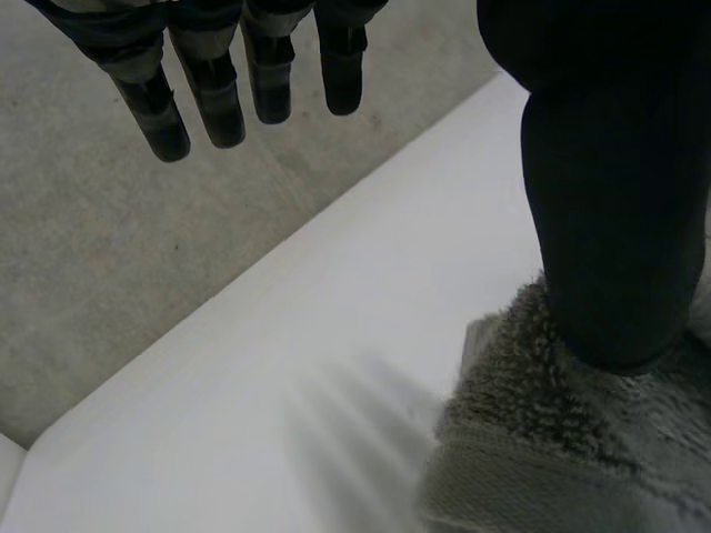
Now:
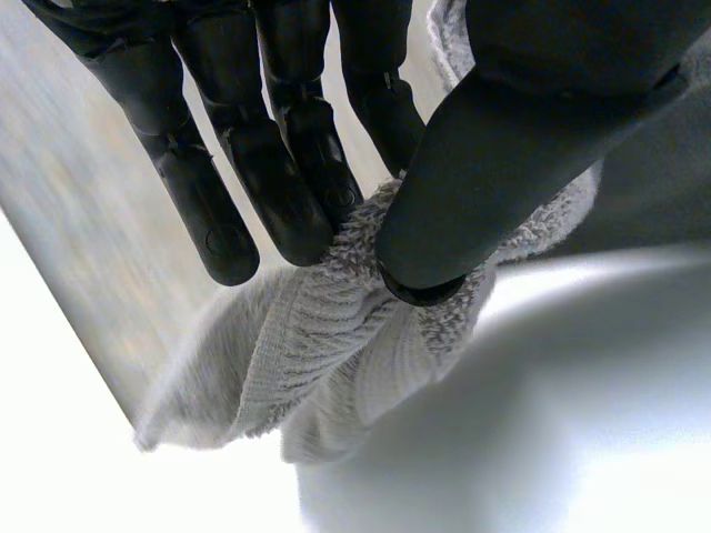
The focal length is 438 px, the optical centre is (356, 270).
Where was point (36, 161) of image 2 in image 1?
out of view
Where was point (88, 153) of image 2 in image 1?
out of view
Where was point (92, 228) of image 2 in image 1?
out of view
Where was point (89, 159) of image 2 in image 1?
out of view
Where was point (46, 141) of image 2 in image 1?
out of view
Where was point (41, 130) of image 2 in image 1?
out of view
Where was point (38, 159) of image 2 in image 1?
out of view
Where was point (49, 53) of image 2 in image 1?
out of view
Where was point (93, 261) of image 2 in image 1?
out of view
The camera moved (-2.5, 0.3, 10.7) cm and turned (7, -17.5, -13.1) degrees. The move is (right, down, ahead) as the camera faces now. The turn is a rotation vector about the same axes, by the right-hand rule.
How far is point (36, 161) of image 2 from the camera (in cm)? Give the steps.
Same point in image 1: out of view, so can't triangulate
Estimated depth ≈ 57.7 cm
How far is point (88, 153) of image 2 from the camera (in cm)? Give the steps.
Same point in image 1: out of view, so can't triangulate
Estimated depth ≈ 58.3 cm
